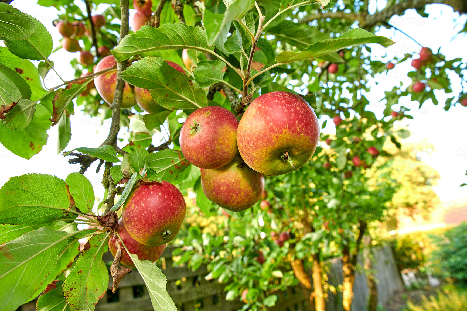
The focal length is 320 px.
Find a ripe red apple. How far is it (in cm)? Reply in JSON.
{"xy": [278, 133], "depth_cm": 28.2}
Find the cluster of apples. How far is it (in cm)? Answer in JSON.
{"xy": [249, 146], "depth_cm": 29.7}
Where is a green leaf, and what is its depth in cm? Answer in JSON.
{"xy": [334, 45], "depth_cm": 23.9}
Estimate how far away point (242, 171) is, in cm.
34.8
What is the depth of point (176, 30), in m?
0.29
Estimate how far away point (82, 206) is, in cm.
35.9
